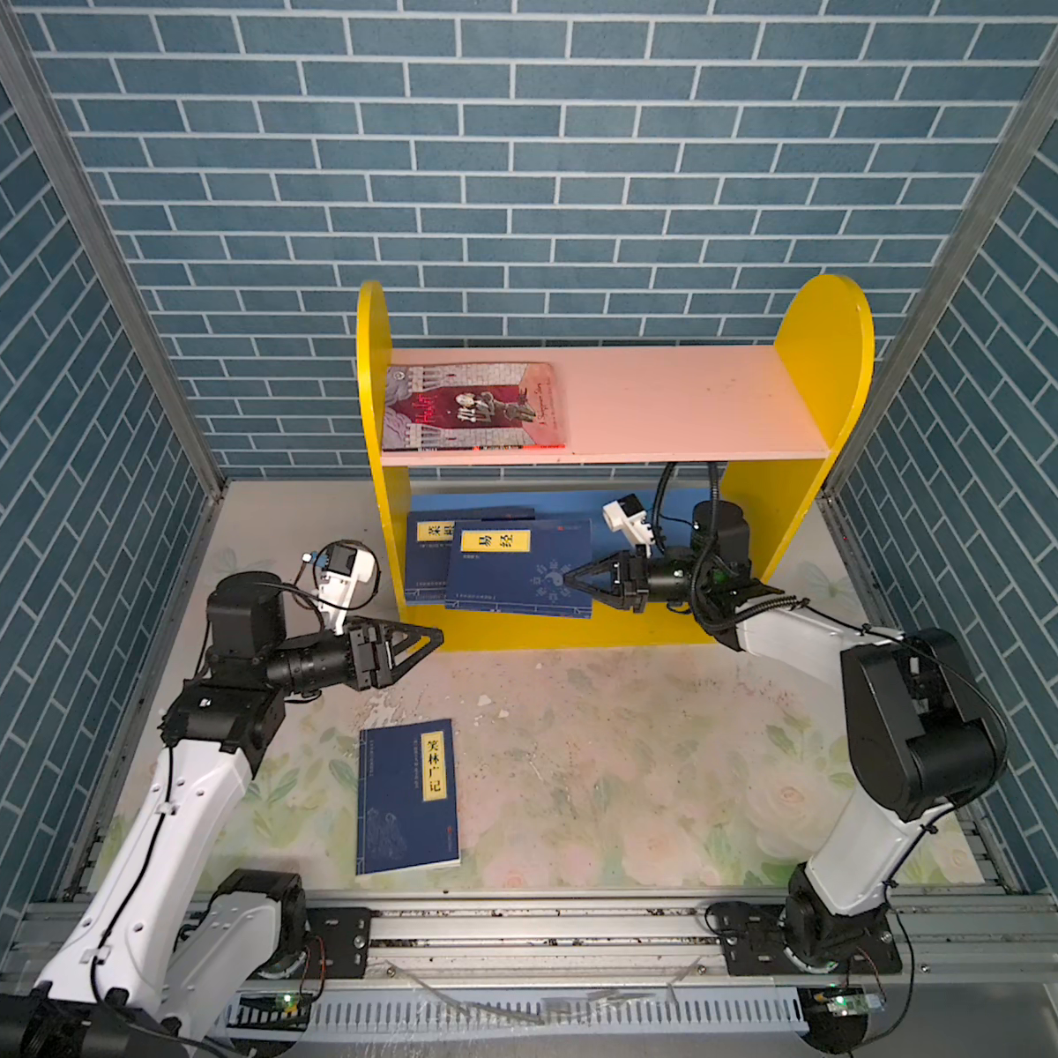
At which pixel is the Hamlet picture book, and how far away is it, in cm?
(449, 406), 73.8 cm
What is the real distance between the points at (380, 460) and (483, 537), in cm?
22.3
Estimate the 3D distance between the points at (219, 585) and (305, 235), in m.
0.585
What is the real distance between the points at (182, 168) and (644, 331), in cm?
69.7
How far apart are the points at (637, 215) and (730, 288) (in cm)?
19.4
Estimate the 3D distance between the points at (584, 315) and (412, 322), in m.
0.273
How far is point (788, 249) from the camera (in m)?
0.943
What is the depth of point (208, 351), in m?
1.075
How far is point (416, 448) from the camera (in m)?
0.698
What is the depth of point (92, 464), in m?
0.921
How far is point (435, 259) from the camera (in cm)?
95.1
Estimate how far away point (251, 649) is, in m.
0.575
